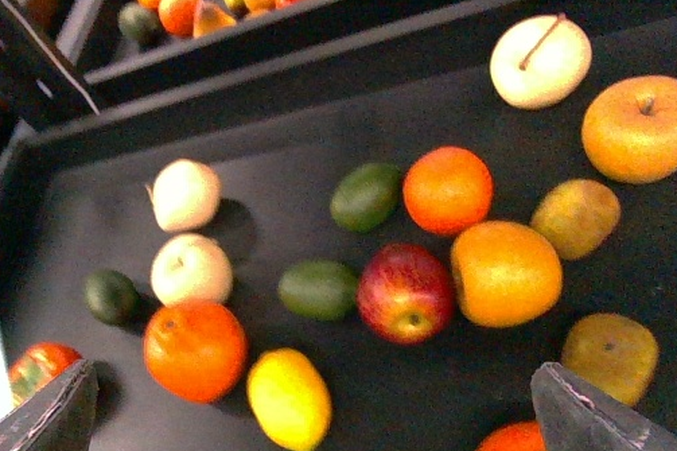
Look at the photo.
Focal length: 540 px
(1) How far away along the pointing direction is the lemon @ (x=288, y=393) from the gripper fingertips? Answer in a sentence.
Solution: Moving straight along its axis, the tool tip reaches the level of the lemon @ (x=288, y=393) after 254mm.
(2) Horizontally speaking, is the red apple @ (x=405, y=295) right of the tool tip? True or false?
Solution: True.
(3) Right or left: which way to slide the gripper toward the orange @ (x=450, y=182)? Tell me briefly.
Solution: Measured against the claw, the orange @ (x=450, y=182) lies right.
(4) From the fingertips, how far forward (along the gripper axis) is the red apple @ (x=405, y=295)? Answer in a sentence.
Solution: The fingertips would draw even with the red apple @ (x=405, y=295) after a forward move of 292mm.
(5) The lemon @ (x=288, y=393): how far above or below the gripper axis, as the wrist camera sees it? Answer in a sentence.
Solution: In gripper coordinates, the vertical delta from the gripper's pointing axis to the lemon @ (x=288, y=393) is 247mm down.
